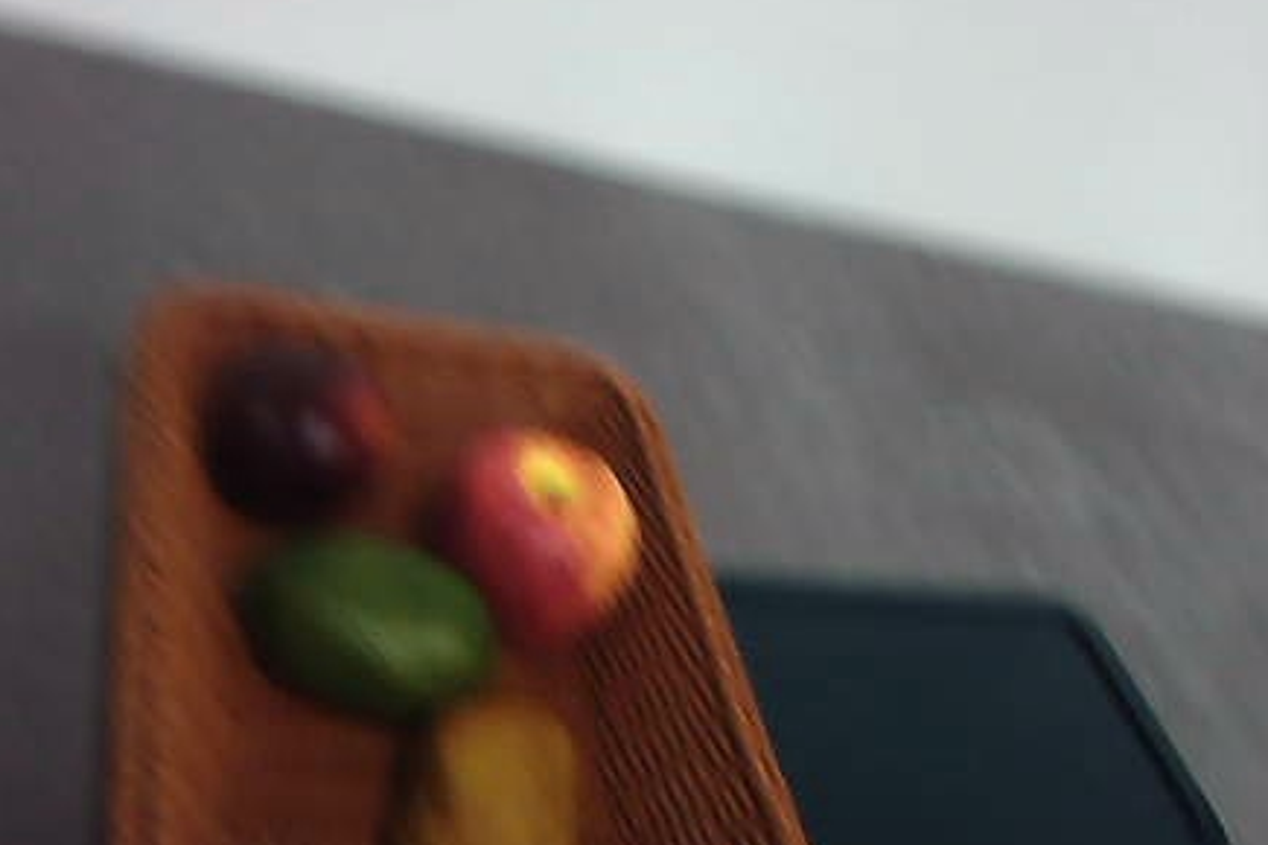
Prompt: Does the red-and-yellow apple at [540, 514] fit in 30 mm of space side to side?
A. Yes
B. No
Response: B

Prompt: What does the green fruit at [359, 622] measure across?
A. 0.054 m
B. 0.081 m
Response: A

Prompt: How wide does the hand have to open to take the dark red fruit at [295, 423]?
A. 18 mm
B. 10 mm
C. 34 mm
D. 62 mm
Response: D

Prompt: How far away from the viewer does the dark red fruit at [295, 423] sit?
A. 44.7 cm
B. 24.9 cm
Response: A

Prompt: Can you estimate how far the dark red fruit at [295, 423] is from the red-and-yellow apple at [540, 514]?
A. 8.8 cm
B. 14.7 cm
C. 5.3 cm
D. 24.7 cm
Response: A

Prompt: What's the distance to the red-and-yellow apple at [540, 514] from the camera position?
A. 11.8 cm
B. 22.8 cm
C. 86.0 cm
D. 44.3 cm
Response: D

